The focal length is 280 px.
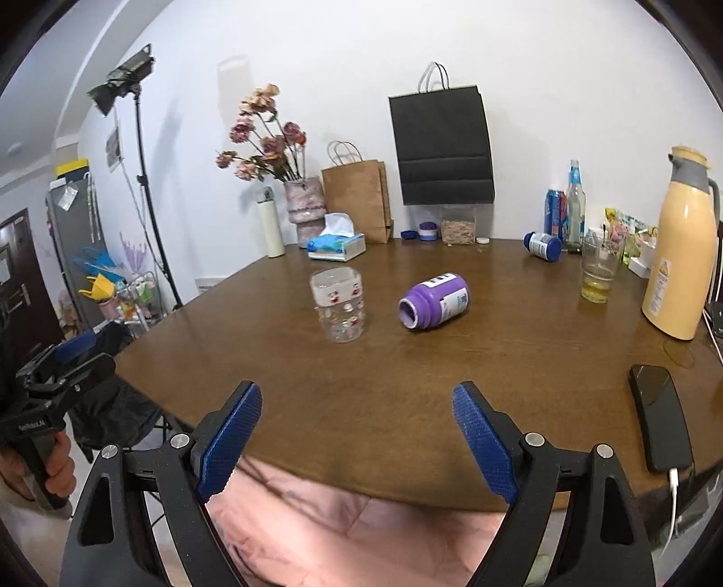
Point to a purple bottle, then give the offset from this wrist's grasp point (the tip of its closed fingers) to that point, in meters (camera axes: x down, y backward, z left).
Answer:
(434, 300), offset (-0.044, -0.225, -0.100)

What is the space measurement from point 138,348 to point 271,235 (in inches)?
21.51

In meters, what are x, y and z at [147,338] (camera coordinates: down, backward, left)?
(0.071, -0.486, 0.468)

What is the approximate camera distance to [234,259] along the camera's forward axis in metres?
1.223

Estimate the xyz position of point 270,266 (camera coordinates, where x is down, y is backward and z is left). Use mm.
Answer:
(-119, -795, 258)

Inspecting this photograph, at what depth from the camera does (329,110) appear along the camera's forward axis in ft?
2.466

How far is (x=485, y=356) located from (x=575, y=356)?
128mm

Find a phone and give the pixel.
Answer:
(657, 415)

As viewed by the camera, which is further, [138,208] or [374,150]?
[138,208]

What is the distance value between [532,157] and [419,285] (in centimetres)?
63.2

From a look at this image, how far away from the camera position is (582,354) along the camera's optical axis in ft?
0.877

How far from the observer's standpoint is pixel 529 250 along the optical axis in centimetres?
59.5

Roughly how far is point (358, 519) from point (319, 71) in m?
1.112

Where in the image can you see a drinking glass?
[598, 276]

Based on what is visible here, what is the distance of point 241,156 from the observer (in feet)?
3.108

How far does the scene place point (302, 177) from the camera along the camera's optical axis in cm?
80.6

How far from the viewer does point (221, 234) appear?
118.2cm

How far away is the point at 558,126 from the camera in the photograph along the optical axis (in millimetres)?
515

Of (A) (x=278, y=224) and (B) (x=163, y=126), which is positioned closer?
(A) (x=278, y=224)

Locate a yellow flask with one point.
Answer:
(682, 253)

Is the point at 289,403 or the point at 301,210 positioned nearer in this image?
the point at 289,403
